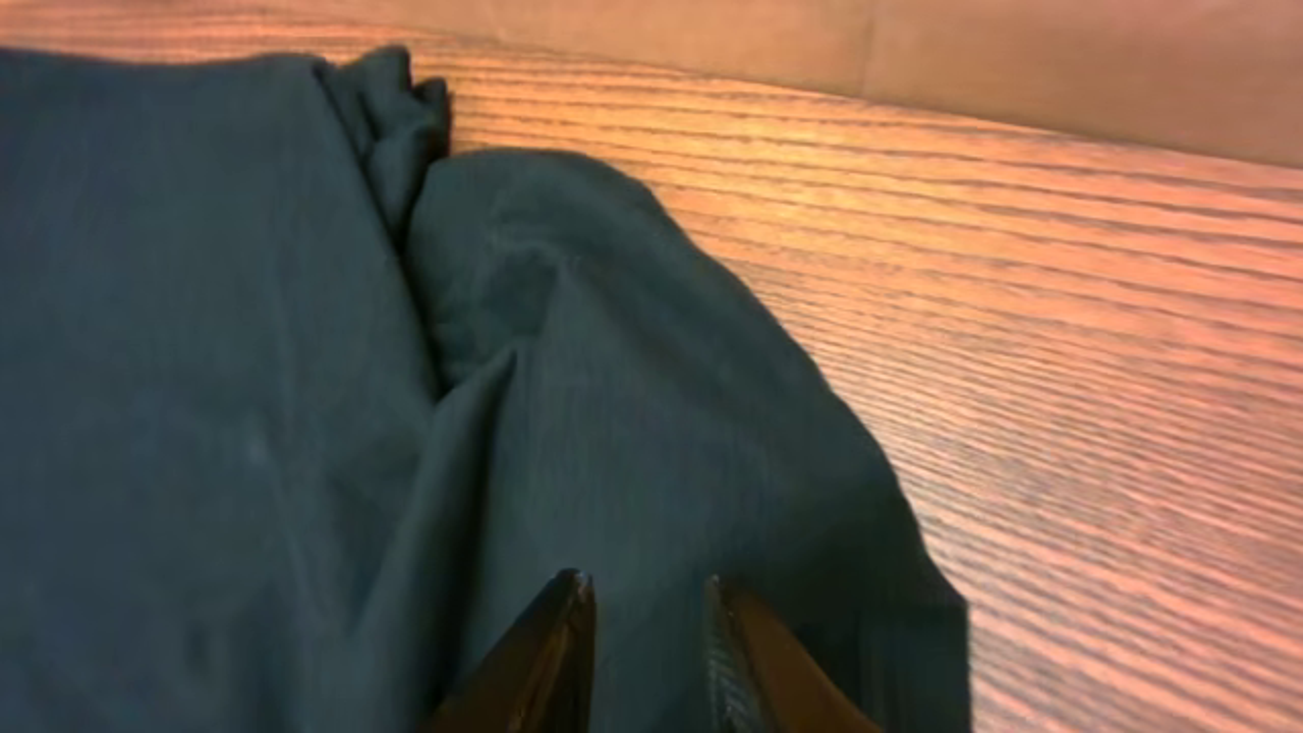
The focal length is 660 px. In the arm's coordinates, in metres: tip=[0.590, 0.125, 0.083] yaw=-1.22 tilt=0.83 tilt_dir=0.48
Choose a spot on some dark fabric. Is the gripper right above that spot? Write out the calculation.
Dark fabric: pixel (395, 379)
Where the gripper would land: (689, 619)
Gap right in the picture ~ -0.092 m
Gap up in the picture ~ 0.070 m
Picture right, in the arm's axes = (cos(yaw), sin(yaw)) = (cos(-1.22), sin(-1.22)) = (0.344, -0.939)
Picture up, in the arm's axes = (-sin(yaw), cos(yaw)) = (0.939, 0.344)
Move = gap right * picture right + gap up * picture up = -0.092 * (0.344, -0.939) + 0.070 * (0.939, 0.344) = (0.034, 0.110) m
New position = tip + move = (0.590, 0.125) + (0.034, 0.110) = (0.624, 0.235) m
Distance to move = sqrt(0.034**2 + 0.110**2) = 0.115 m
Lined up (within 0.02 m)? 0.115 >= 0.02, so no
